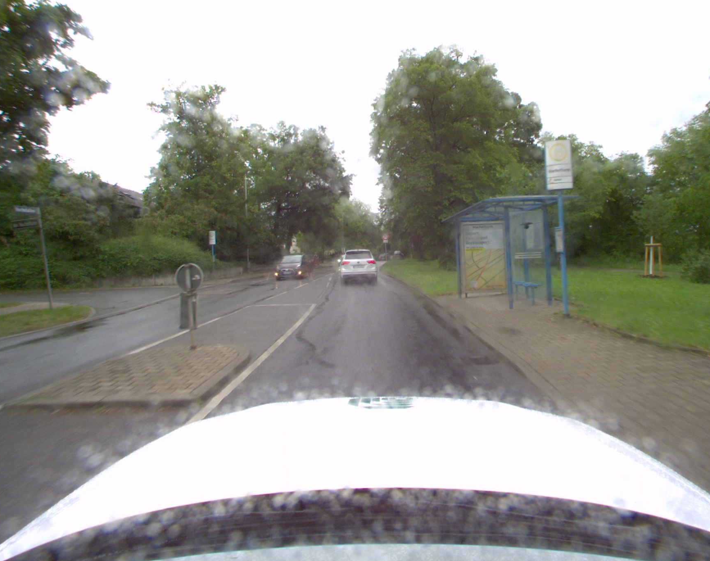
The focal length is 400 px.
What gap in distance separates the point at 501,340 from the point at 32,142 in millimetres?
10289

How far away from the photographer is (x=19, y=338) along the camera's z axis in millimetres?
8477

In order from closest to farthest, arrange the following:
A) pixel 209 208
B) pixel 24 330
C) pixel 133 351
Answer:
pixel 133 351
pixel 24 330
pixel 209 208

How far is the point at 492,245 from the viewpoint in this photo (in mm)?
11185

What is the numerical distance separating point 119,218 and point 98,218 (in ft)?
8.60

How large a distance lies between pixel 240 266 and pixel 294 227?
751 inches

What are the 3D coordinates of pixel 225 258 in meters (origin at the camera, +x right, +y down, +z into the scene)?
(-10.42, -1.88, 32.80)

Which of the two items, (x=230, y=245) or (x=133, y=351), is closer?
(x=133, y=351)

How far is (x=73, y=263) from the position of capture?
801 inches

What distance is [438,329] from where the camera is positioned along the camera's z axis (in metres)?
7.25

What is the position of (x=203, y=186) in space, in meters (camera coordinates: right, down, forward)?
(-11.59, -7.24, 30.82)

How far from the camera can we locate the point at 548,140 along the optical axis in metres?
7.08

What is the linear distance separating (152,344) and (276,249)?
37.4 metres

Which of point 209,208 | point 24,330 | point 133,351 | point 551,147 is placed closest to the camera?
point 133,351

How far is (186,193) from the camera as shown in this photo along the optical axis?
29770 millimetres

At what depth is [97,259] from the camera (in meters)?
21.2

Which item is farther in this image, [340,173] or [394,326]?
[340,173]

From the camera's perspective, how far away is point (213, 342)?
6473 mm

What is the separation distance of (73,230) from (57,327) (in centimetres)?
1286

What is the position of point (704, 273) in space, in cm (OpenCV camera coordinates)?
(1528, -31, 1656)

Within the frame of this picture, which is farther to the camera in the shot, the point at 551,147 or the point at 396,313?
the point at 396,313

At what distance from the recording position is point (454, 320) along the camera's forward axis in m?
8.27

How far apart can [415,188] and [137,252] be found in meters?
15.7
